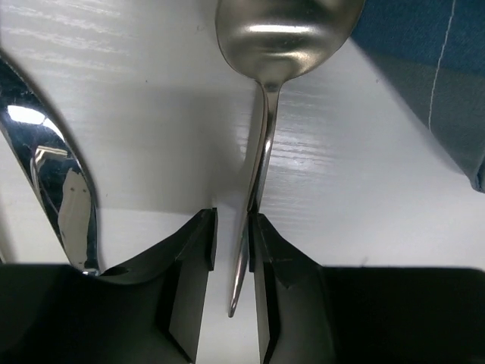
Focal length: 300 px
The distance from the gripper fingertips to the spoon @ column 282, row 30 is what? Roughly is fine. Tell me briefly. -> About 88 millimetres straight-line.
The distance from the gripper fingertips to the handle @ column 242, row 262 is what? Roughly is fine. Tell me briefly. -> About 39 millimetres straight-line.
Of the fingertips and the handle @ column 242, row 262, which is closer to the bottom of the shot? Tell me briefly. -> The handle @ column 242, row 262 is nearer the bottom of the shot than the fingertips.
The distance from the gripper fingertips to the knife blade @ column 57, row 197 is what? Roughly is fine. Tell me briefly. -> About 78 millimetres straight-line.
